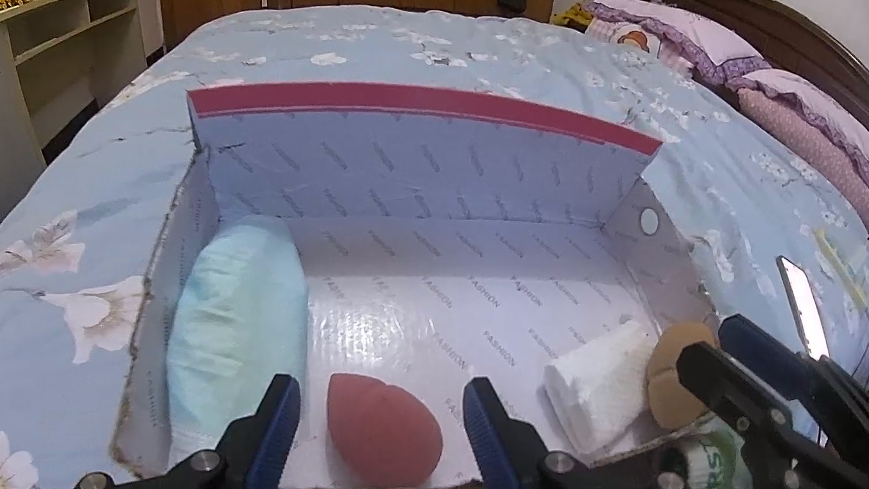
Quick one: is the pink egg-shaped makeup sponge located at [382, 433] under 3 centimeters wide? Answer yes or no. No
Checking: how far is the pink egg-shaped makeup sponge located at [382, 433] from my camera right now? 13.5 centimeters
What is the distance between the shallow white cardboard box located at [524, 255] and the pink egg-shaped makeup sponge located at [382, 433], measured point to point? 15.2 centimeters
